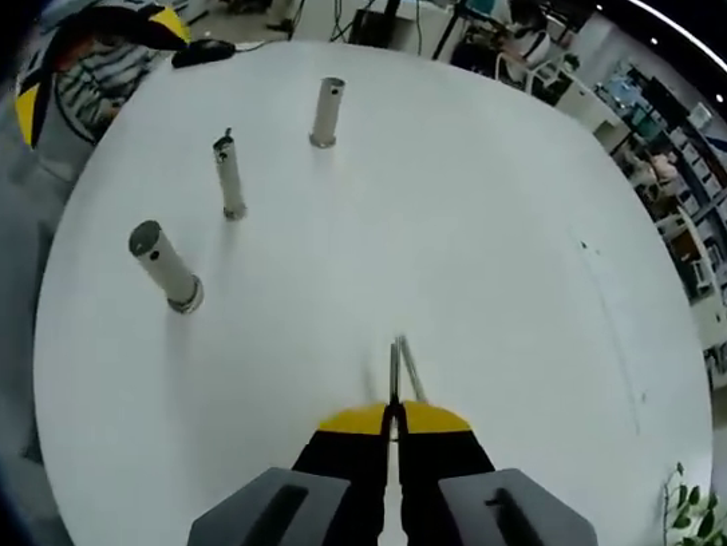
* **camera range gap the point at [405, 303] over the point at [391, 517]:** 0.070 m
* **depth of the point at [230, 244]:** 0.180 m
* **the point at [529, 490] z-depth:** 0.041 m
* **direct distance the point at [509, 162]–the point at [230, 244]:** 0.339 m
